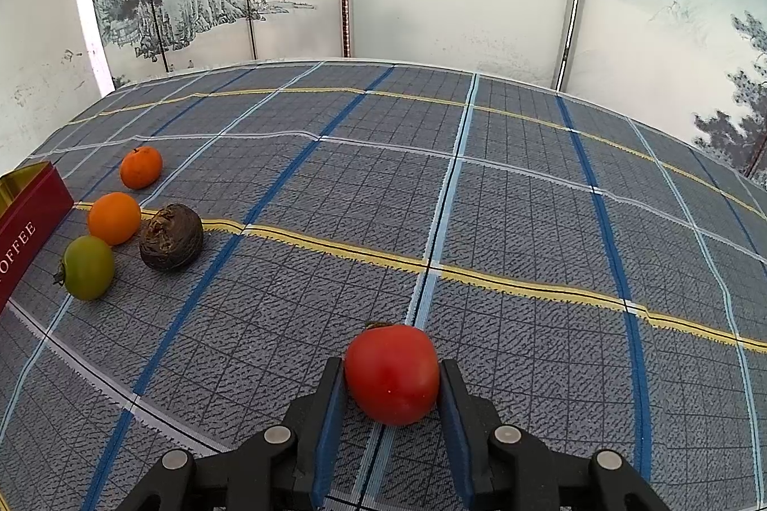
How wide is the red tomato where the fingers would close on it? Answer in a sentence.
Answer: Side to side, the width of the red tomato is about 3.0 centimetres.
distance camera the red tomato
Tell me briefly.
Answer: The camera depth at the red tomato is 10.0 centimetres.
